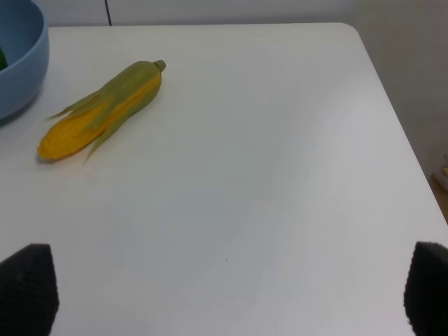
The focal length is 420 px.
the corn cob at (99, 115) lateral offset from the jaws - Left 14 centimeters
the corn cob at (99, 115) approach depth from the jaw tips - 36 centimeters
